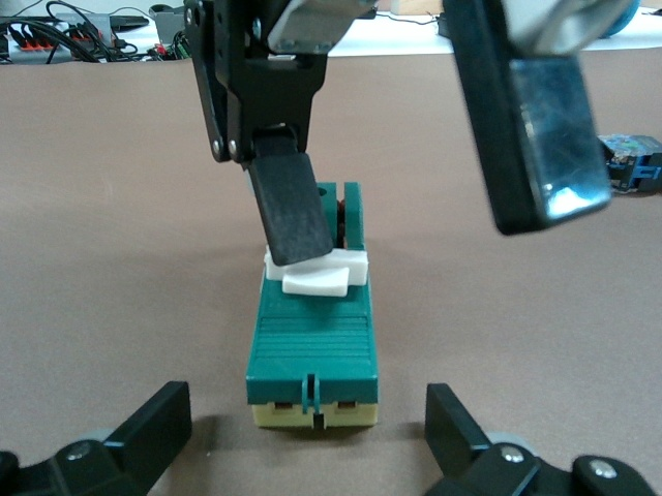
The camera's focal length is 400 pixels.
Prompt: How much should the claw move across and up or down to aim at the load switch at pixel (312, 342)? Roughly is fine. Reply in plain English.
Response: Lining up the fingers on the load switch at pixel (312, 342) means moving them 0 centimetres right and 3 centimetres up.

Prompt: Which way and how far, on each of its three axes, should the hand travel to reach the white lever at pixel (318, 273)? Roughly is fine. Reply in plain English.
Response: In the end effector's own frame, reaching the white lever at pixel (318, 273) takes a move of 0 centimetres right, 6 centimetres up and 1 centimetre back.

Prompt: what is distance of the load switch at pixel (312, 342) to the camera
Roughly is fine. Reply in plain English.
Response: Measured from the camera, the load switch at pixel (312, 342) is 14 centimetres away.

